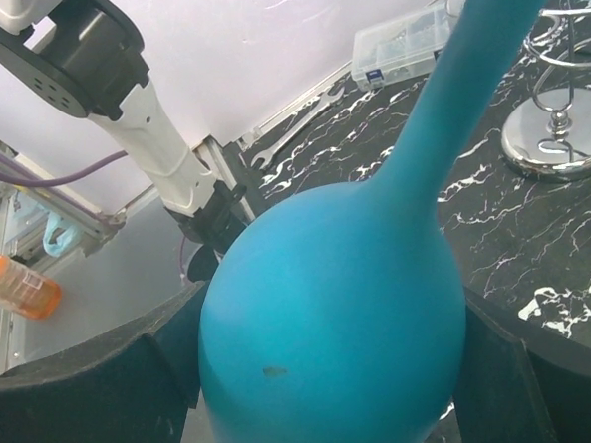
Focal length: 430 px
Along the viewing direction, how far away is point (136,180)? approx. 929 mm
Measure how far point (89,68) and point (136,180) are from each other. approx. 572 mm
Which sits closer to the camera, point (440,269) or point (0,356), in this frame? point (440,269)
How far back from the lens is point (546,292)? approx. 439 mm
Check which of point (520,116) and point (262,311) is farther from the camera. point (520,116)
